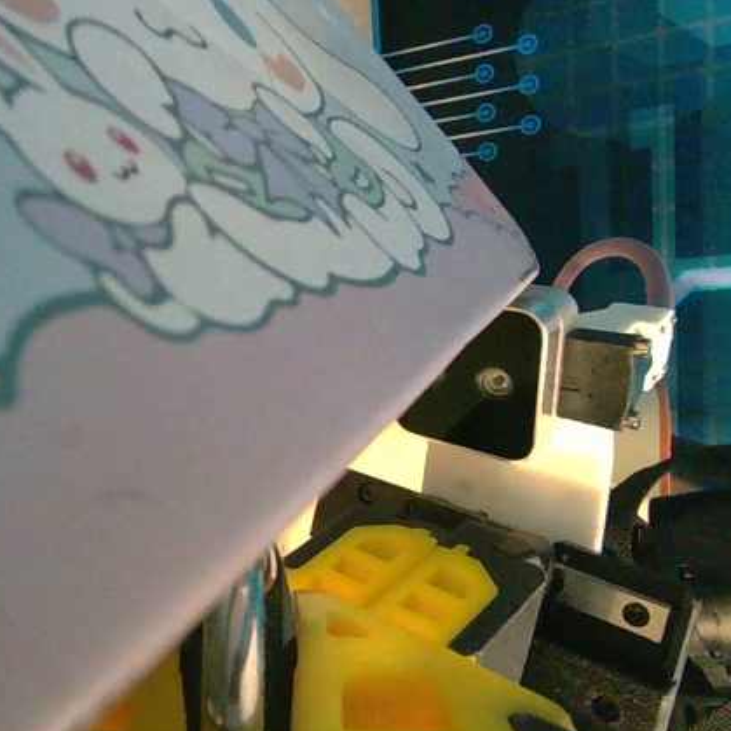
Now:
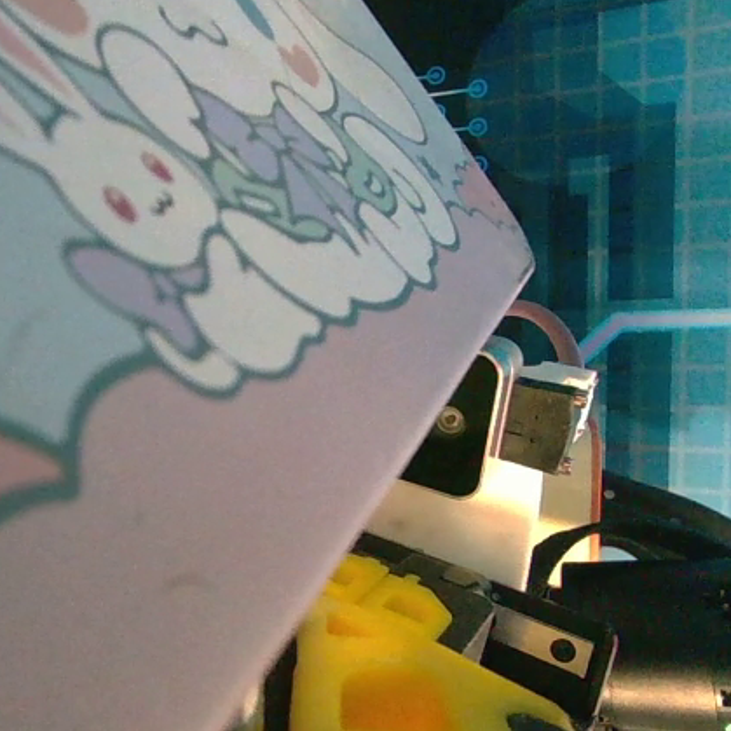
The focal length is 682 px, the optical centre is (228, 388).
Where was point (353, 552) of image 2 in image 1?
[404, 519]
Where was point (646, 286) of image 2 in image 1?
[718, 242]
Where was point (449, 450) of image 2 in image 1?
[500, 412]
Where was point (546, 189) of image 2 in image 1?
[605, 144]
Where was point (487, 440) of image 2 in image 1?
[538, 399]
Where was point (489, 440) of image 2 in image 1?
[540, 399]
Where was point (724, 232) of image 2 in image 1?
out of view
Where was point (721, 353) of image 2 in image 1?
out of view
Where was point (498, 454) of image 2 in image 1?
[555, 412]
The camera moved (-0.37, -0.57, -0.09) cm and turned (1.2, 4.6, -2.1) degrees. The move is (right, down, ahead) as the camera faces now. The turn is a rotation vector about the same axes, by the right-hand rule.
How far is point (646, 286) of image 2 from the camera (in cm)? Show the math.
Match in image 1: (718, 242)
Lens distortion: small
Corrected for the turn = (718, 242) rotated by (-1.2, -4.6, 2.1) degrees = (642, 280)
Parallax in y = 280 − 286 = -6 px, too small to triangulate
Depth by eye ≈ 60.9 cm
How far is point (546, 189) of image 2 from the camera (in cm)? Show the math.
Match in image 1: (605, 144)
Lens distortion: small
Corrected for the turn = (605, 144) rotated by (-1.2, -4.6, 2.1) degrees = (542, 182)
Parallax in y = 182 − 189 = -7 px, too small to triangulate
Depth by eye ≈ 63.3 cm
